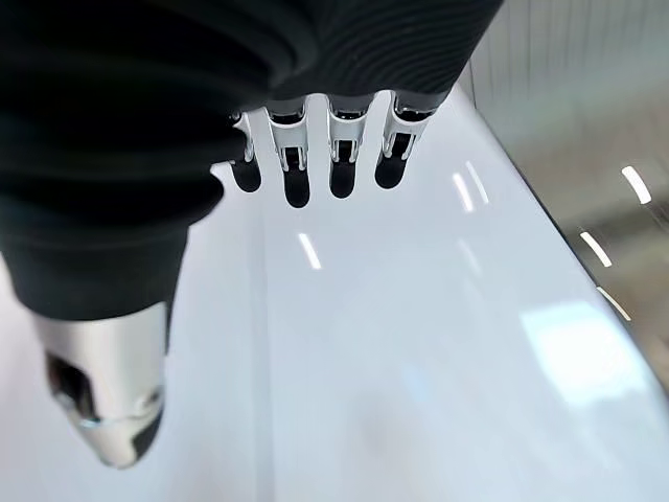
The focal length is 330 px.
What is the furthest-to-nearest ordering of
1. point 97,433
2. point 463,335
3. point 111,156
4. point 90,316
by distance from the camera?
point 463,335 > point 97,433 > point 90,316 > point 111,156

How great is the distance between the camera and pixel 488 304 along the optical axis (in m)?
0.594

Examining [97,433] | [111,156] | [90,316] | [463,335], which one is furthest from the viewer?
[463,335]

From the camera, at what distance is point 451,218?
2.175ft

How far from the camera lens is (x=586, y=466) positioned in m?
0.469

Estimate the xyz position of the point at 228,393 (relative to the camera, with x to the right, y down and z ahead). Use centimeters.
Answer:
(-17.9, 25.8, 67.1)

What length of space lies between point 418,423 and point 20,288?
0.605 metres

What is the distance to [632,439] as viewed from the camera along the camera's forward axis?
46.5cm

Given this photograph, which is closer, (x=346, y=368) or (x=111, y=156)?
(x=111, y=156)

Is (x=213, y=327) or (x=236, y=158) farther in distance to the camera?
(x=213, y=327)

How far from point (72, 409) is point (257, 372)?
58.8cm

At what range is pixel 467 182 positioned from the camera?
676mm

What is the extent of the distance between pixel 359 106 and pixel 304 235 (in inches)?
24.33

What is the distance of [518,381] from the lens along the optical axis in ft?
1.760

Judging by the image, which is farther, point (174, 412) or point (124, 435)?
point (174, 412)

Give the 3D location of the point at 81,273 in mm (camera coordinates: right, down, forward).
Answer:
(-43, 1, 61)

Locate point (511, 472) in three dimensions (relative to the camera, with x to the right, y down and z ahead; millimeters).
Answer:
(293, 309, 495)

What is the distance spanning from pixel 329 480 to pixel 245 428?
187 millimetres

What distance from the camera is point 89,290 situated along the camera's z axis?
0.066 metres

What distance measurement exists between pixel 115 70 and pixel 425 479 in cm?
63.8

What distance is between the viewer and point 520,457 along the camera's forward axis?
1.635 feet

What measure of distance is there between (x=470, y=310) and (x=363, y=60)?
1.984 feet

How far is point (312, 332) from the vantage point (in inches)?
26.44
